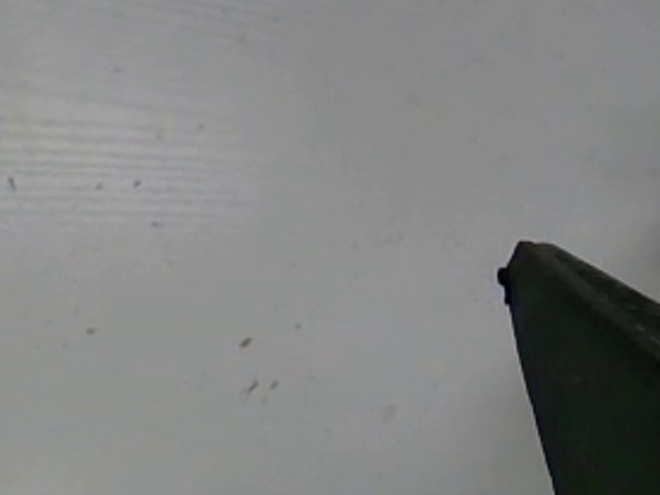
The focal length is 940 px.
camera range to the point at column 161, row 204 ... 13.0 inches
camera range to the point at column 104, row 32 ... 11.1 inches
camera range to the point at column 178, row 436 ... 15.8 inches
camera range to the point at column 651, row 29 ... 16.3 inches
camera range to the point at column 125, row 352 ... 14.2 inches
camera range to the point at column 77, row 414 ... 14.3 inches
